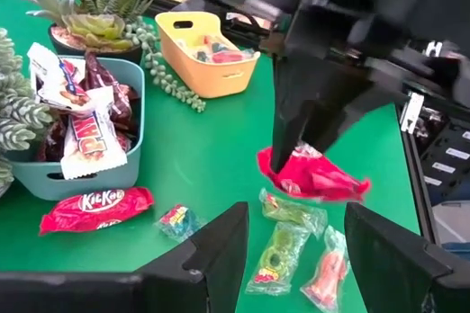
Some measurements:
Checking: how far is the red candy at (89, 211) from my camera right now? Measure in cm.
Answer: 22.6
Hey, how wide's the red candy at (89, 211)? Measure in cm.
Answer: 3.1
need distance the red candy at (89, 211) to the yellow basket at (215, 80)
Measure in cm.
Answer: 22.4
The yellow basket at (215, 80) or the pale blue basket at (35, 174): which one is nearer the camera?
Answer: pale blue basket
